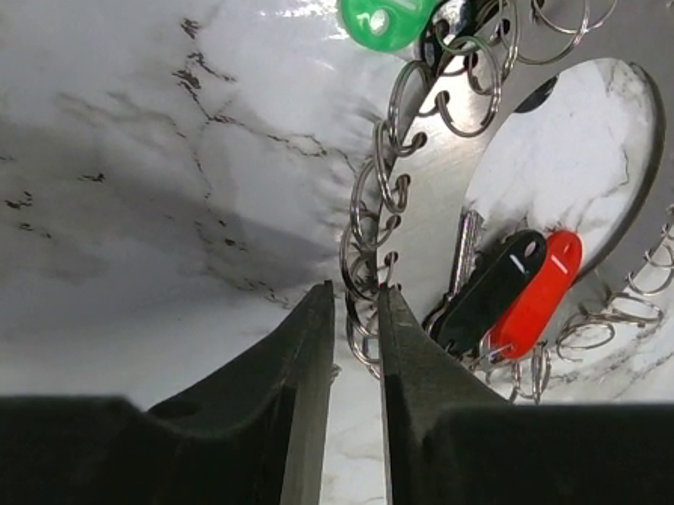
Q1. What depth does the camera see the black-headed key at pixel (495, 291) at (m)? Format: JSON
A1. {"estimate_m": 0.181}

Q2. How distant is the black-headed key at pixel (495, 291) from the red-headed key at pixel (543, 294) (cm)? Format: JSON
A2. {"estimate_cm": 2.6}

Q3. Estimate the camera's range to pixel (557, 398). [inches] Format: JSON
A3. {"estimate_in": 10.0}

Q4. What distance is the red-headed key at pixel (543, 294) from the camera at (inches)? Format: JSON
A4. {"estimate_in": 7.7}

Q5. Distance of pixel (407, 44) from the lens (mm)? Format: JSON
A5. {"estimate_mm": 133}

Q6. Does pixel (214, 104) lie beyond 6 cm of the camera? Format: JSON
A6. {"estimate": true}

